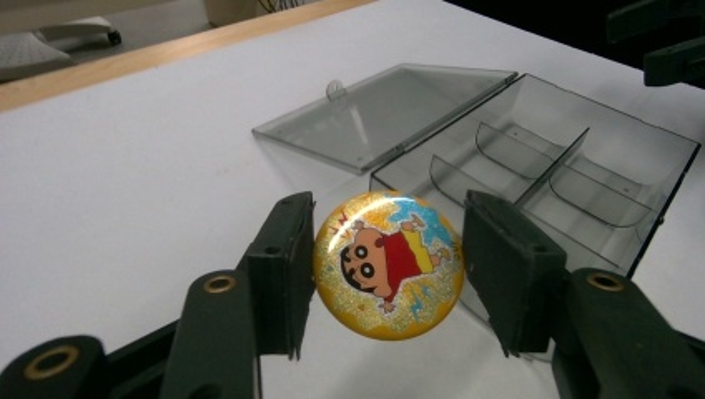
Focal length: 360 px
Q1. Moving straight from the camera at a steady speed, which of the round badge or the lid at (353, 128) would be reached sooner?
A1. the round badge

Q2. If a background remover erased everything farther away than the nearer of the round badge and the lid, would the round badge survive?
A2. yes

Q3. In a Cartesian frame with y pointing up over the image, would subtracting the y of the lid from the y of the round badge give a negative or positive number?
A3. negative

